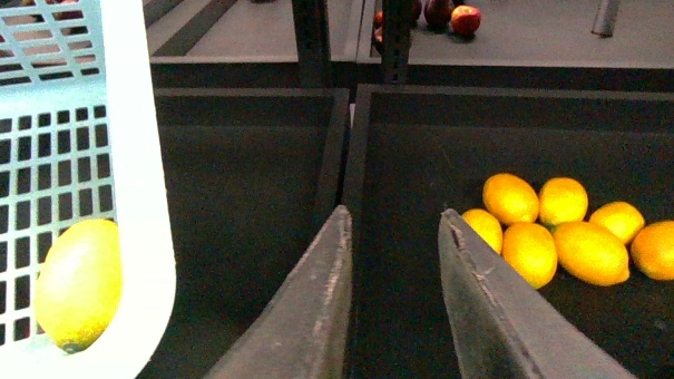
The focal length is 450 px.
TCP advance needed to reach the basket @ <66, 107>	9.6 inches
the basket @ <66, 107> offset from gripper (L/R)	Left 9.8 inches
